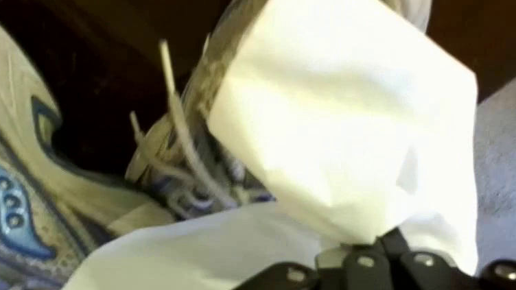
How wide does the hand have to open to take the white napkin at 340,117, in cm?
8.7 cm
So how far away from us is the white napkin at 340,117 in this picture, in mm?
It's 146 mm away.
